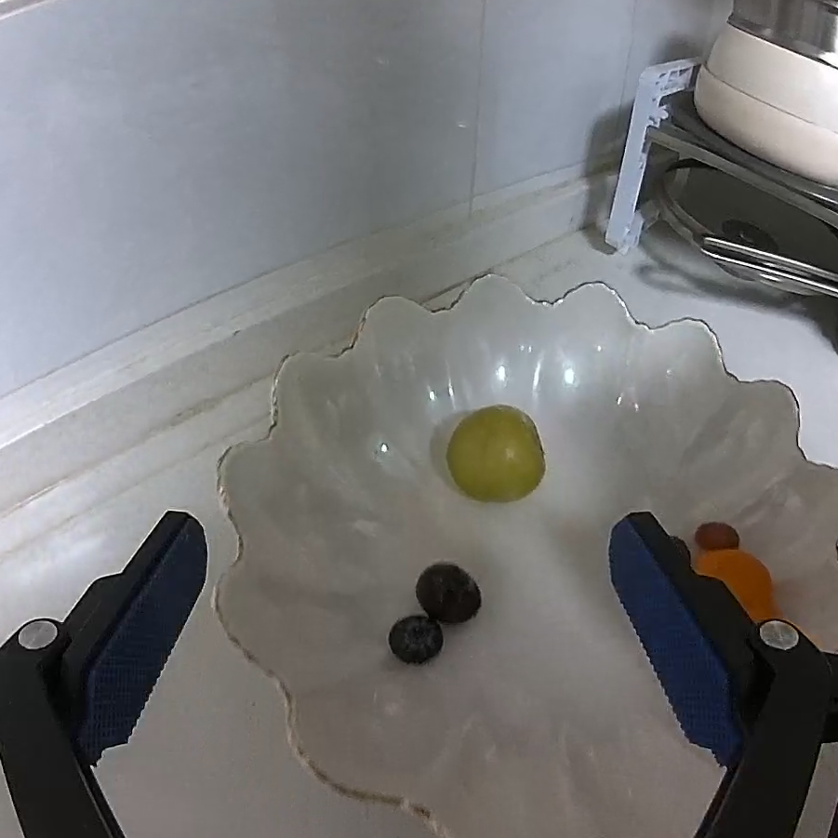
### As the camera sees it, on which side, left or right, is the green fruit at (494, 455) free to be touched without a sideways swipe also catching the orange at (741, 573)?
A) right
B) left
B

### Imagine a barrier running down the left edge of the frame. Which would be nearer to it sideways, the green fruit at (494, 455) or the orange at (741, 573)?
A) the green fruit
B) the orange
A

